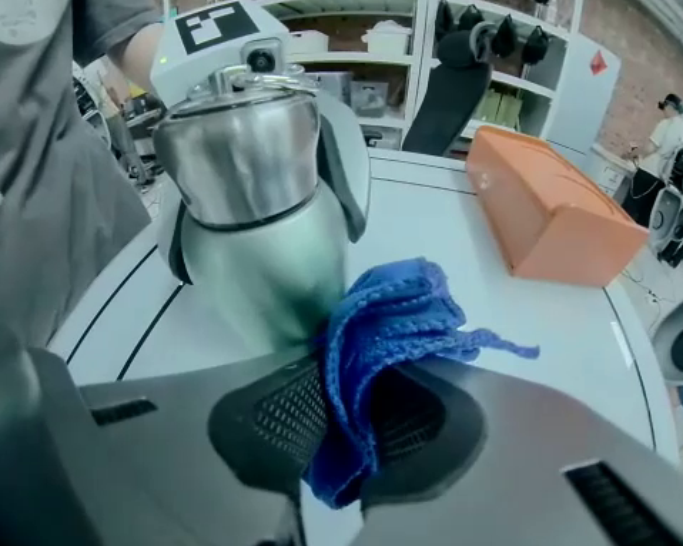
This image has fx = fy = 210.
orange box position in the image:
(552, 217)
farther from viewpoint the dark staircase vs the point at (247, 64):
No dark staircase in view.
